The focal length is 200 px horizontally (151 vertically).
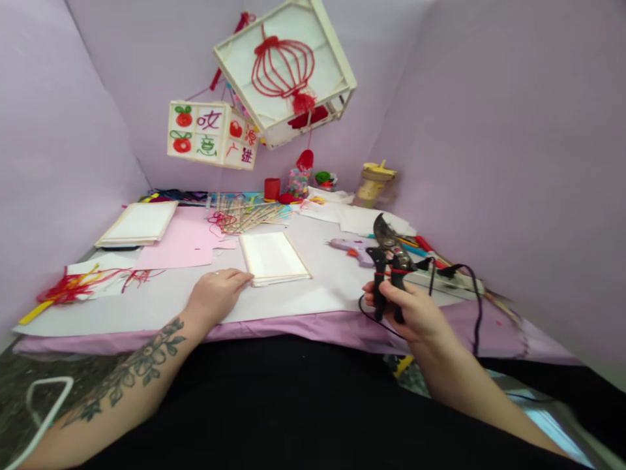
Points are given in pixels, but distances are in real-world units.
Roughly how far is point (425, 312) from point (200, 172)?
76.8cm

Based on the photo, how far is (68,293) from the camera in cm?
27.3

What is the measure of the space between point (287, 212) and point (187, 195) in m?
0.353

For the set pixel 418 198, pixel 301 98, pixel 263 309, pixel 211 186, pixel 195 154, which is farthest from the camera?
pixel 211 186

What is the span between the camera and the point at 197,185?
675 mm

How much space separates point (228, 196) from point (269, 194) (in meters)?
0.149

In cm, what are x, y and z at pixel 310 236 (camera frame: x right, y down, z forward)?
(-1.0, 0.6, 54.8)

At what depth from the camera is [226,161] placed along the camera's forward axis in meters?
0.441

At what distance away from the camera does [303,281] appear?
0.405 metres

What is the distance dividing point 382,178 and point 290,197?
0.281m

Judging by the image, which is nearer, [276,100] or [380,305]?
[380,305]

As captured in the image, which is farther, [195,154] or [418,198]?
[418,198]

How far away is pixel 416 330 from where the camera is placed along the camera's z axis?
0.296 metres

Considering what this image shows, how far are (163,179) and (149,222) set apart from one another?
318 mm

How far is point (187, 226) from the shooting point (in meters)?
0.494

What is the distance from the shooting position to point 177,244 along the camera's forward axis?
43.4cm

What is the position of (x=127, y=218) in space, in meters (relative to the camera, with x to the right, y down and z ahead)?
(-0.463, -0.055, 0.434)

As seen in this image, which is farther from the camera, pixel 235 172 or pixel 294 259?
pixel 235 172

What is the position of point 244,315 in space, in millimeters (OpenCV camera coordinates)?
(-112, 175, 316)

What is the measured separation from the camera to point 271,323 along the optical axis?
320 millimetres

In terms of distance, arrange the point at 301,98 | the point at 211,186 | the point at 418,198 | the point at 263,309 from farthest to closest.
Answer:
1. the point at 211,186
2. the point at 418,198
3. the point at 301,98
4. the point at 263,309

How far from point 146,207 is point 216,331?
471 mm

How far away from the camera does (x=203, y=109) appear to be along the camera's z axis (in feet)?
1.304
